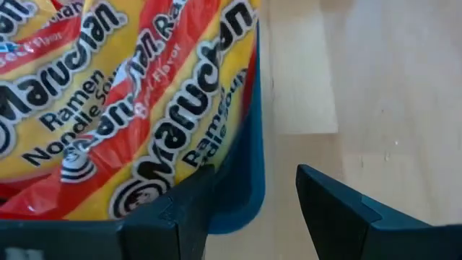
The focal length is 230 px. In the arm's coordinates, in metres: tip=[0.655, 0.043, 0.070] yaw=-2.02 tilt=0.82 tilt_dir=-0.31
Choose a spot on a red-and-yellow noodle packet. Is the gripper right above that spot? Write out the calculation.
Red-and-yellow noodle packet: pixel (169, 119)
Going straight down, the gripper lands at: (260, 197)
Gap right in the image ~ -0.027 m
Gap up in the image ~ 0.010 m
Image right, in the arm's axes = (cos(yaw), sin(yaw)) = (cos(-2.02), sin(-2.02)) = (-0.434, -0.901)
Image up, in the arm's axes = (-sin(yaw), cos(yaw)) = (0.901, -0.434)
Move = gap right * image right + gap up * image up = -0.027 * (-0.434, -0.901) + 0.010 * (0.901, -0.434) = (0.021, 0.020) m
Target = tip + move = (0.655, 0.043) + (0.021, 0.020) = (0.676, 0.063) m
Length of the move = sqrt(0.021**2 + 0.020**2) = 0.029 m
Lined up (within 0.02 m)? 0.029 >= 0.02, so no
